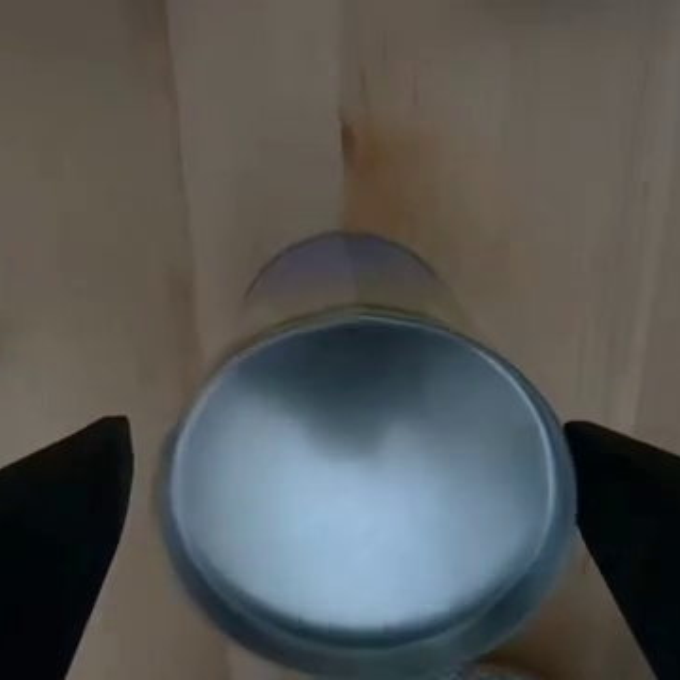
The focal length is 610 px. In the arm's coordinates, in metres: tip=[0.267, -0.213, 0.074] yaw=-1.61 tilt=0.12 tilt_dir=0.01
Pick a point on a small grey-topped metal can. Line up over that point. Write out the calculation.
Small grey-topped metal can: pixel (367, 480)
Where the gripper would land: (359, 451)
Offset right in the image ≈ 0.000 m
Offset up in the image ≈ 0.001 m
Image right, in the arm's axes = (cos(yaw), sin(yaw)) = (cos(-1.61), sin(-1.61)) = (-0.039, -0.999)
Image up, in the arm's axes = (-sin(yaw), cos(yaw)) = (0.999, -0.039)
Move = offset right * image right + offset up * image up = 0.000 * (-0.039, -0.999) + 0.001 * (0.999, -0.039) = (0.001, 0.000) m
Target = tip + move = (0.267, -0.213) + (0.001, 0.000) = (0.268, -0.213) m
Distance to move = sqrt(0.001^2 + 0.000^2) = 0.001 m
Lined up already (within 0.02 m)? 0.001 < 0.02, so yes
